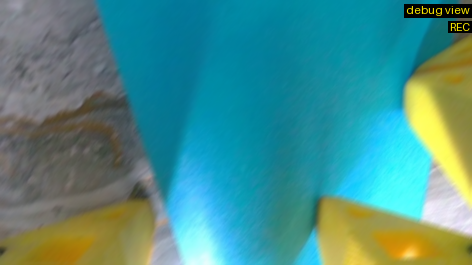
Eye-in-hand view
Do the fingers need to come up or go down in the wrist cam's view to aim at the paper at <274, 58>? Up
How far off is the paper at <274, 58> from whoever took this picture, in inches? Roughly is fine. Roughly 3 inches
